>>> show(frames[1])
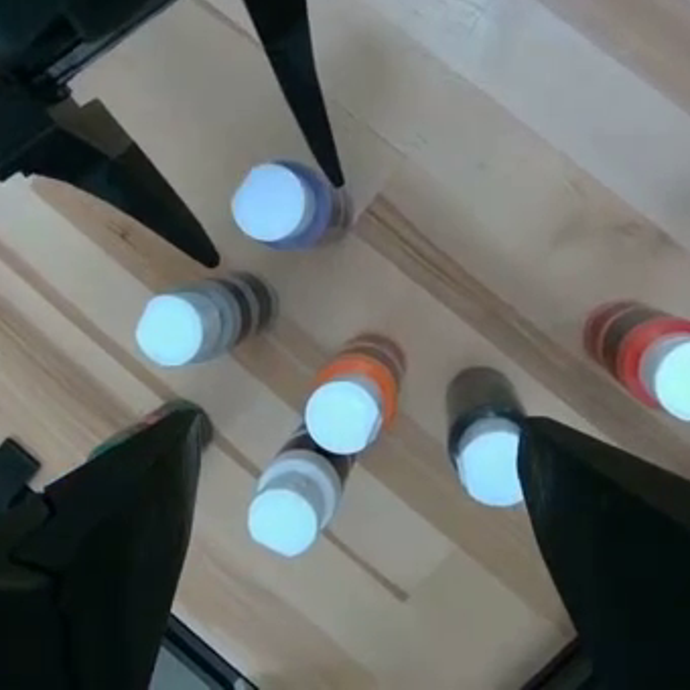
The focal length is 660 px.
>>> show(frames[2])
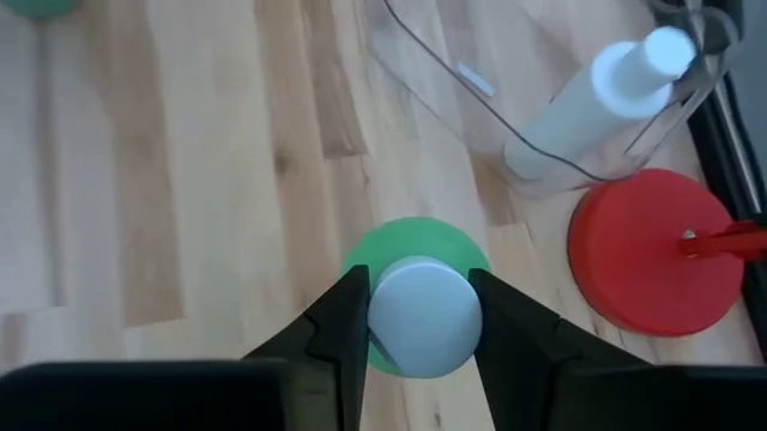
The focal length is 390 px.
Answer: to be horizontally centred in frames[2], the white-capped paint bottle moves left.
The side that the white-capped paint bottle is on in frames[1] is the left.
